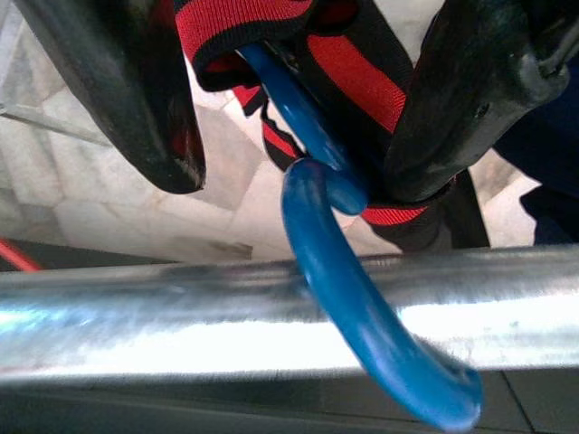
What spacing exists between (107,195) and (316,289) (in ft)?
3.475

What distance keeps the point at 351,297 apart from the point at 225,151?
0.899 m

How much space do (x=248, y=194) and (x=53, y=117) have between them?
510 millimetres

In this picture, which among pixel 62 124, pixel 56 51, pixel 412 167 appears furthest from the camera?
pixel 62 124

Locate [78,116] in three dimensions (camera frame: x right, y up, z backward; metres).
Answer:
(-0.520, 0.257, -0.871)

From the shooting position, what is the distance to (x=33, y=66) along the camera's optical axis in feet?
2.664

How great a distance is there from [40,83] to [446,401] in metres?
1.044

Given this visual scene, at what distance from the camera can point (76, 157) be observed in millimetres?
927

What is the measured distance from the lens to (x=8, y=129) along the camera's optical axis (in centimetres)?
88.4

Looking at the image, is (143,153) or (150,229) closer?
(143,153)

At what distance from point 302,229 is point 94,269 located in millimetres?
54

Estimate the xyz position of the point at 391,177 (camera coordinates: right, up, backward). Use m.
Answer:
(0.026, 0.011, -0.094)

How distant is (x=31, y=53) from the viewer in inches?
31.43

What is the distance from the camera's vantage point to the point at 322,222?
6.4 cm

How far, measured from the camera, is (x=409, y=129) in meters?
0.080

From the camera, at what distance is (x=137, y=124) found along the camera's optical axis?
0.067 metres

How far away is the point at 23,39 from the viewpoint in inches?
30.78

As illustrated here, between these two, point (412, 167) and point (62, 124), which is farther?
point (62, 124)

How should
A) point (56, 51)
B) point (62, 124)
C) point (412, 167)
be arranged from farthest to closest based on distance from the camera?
point (62, 124) → point (412, 167) → point (56, 51)

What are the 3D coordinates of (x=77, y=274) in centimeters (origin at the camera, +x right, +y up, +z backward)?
(-5.0, -1.2, -8.3)

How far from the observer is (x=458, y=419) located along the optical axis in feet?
0.205
